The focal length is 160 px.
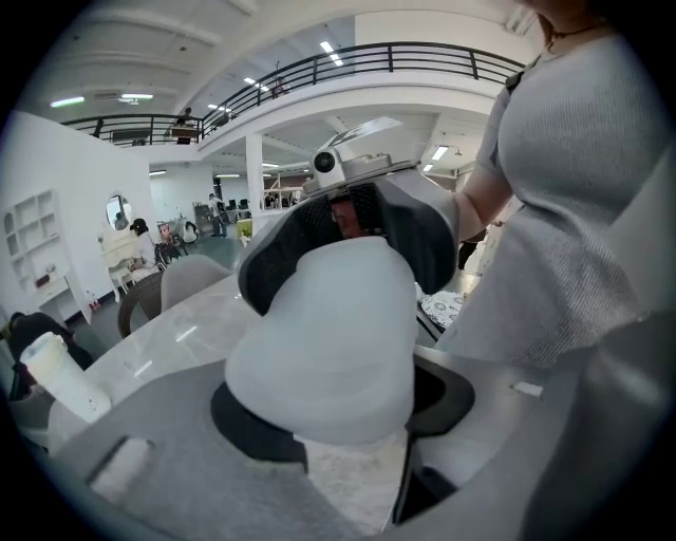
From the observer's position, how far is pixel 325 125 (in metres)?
2.890

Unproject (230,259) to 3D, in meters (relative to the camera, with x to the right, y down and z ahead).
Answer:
(-2.319, -0.099, 2.957)

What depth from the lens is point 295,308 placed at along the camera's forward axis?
0.100 m

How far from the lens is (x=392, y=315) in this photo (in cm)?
9.7

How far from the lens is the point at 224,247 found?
11.845 ft

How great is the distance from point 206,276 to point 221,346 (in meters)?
0.558

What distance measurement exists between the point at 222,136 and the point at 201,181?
7.785ft

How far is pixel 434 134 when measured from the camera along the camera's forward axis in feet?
7.913

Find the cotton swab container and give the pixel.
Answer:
(322, 339)

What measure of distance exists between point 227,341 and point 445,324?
905 mm

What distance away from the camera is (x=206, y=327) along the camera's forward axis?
0.325 meters

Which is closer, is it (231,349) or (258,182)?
(231,349)

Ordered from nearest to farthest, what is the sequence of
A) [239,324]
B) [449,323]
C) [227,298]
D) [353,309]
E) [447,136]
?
[353,309] < [239,324] < [227,298] < [449,323] < [447,136]

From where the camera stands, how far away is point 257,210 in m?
3.102

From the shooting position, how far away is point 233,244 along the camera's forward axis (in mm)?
3871

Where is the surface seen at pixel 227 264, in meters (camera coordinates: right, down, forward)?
(-2.232, 0.011, 2.746)

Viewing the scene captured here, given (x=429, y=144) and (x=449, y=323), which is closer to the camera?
(x=449, y=323)
